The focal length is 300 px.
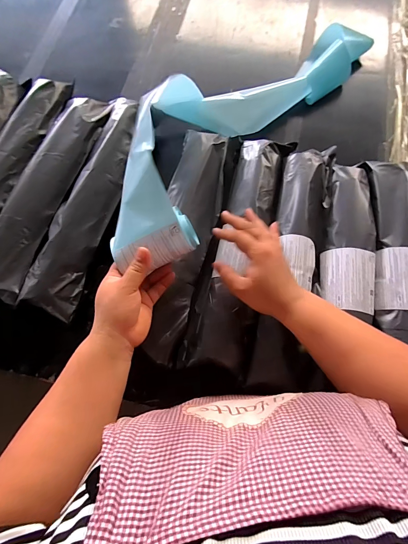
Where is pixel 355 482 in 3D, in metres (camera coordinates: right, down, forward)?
(0.101, 0.141, 0.204)

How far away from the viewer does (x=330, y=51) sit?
64.3cm

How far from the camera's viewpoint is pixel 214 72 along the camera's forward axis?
27.81 inches

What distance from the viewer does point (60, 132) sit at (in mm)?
564

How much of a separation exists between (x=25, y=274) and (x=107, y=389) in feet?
0.889

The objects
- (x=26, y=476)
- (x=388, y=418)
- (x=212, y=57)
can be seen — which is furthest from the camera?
(x=212, y=57)

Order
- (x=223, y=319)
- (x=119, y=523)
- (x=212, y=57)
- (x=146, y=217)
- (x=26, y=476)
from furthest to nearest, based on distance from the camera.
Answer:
(x=212, y=57) > (x=223, y=319) > (x=146, y=217) > (x=26, y=476) > (x=119, y=523)

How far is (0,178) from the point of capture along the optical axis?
542 mm

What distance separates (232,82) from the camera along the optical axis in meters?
0.691

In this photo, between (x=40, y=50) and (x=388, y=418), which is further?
(x=40, y=50)

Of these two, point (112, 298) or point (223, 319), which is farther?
point (223, 319)

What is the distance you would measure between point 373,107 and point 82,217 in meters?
0.646

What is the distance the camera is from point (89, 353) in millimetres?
344

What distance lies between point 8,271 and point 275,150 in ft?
1.635

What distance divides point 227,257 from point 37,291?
0.976 feet

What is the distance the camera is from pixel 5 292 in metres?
0.485

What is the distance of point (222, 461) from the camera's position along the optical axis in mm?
235

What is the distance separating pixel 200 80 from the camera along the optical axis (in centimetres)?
70.2

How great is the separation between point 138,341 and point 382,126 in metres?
0.654

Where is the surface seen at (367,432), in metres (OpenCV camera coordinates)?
(0.132, 0.130, 0.246)

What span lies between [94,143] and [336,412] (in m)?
0.577

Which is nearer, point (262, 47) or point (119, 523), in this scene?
point (119, 523)

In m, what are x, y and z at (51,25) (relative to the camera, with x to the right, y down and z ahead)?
(-0.390, -0.631, 0.780)
